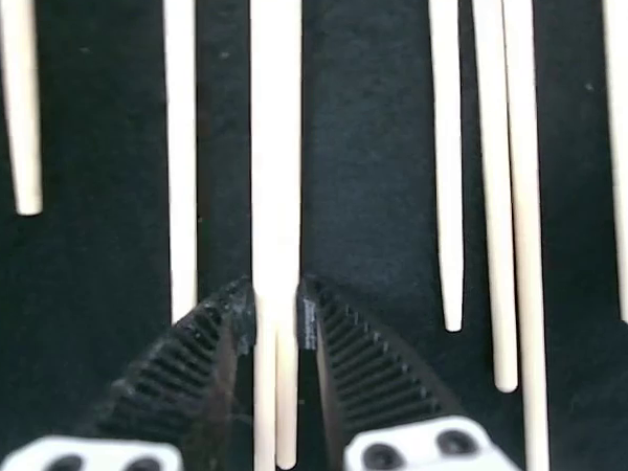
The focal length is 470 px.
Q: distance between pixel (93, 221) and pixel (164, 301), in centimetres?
2.7 centimetres

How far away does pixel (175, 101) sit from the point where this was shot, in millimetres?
111 millimetres

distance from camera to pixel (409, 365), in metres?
0.098 metres

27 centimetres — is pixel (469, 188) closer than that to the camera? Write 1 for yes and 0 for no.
1

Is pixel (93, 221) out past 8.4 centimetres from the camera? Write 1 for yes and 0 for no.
1

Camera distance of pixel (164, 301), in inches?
4.9 inches

